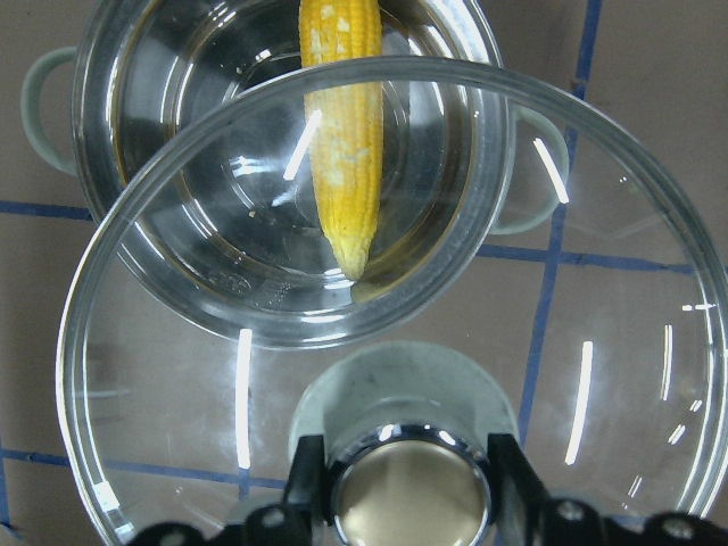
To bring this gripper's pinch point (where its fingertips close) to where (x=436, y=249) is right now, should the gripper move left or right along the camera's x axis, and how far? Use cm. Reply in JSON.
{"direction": "right", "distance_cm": 2.8}

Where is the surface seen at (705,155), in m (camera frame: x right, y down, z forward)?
(0.257, -0.090, 0.397)

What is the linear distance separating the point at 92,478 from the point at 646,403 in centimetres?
42.7

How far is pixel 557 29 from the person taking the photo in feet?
1.25

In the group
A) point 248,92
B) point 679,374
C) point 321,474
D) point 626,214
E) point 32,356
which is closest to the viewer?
point 321,474

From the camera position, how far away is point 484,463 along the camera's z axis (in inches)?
5.26

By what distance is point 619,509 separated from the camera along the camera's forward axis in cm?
47.4

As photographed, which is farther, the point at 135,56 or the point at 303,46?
the point at 303,46

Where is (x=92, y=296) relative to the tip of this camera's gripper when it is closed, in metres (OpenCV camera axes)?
(-0.105, -0.050, 0.020)

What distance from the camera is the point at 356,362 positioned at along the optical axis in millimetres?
155

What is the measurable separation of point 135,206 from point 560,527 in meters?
0.16

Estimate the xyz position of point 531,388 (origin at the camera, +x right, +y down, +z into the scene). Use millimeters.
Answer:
(142, 97, 450)

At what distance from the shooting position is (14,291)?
456mm

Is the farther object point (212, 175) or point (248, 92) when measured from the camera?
point (212, 175)

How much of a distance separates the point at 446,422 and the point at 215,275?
23.3cm

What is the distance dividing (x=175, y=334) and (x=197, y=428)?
83 mm

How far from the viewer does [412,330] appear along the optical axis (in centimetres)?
44.4

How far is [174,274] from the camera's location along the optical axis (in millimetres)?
315

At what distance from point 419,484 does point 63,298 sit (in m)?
0.43

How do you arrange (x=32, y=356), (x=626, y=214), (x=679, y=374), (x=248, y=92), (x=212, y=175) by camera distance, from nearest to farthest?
(x=248, y=92) → (x=212, y=175) → (x=626, y=214) → (x=679, y=374) → (x=32, y=356)

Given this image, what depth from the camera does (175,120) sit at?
347mm

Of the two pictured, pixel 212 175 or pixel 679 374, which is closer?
pixel 212 175

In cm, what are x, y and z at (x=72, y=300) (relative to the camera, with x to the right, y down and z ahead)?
(-9.9, 0.9, 17.9)

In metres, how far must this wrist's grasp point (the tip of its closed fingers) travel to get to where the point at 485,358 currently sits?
0.30

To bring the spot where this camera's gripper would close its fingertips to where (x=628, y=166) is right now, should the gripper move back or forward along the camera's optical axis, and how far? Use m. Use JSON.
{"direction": "forward", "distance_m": 0.021}

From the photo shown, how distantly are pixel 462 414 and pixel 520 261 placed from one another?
29.7cm

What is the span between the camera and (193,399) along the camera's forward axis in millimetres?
426
